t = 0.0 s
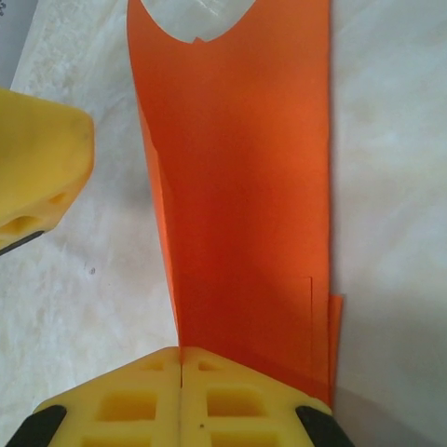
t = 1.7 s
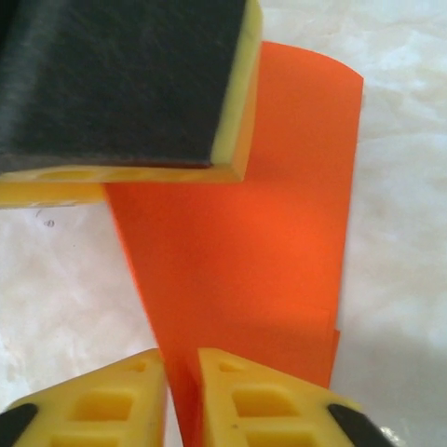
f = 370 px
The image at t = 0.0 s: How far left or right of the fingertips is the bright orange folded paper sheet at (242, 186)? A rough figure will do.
Right: 18 millimetres
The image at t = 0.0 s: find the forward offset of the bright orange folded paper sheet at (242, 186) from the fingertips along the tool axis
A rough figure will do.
39 millimetres
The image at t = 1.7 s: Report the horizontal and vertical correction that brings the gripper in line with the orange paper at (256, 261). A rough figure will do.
Right: 25 millimetres, up: 6 millimetres
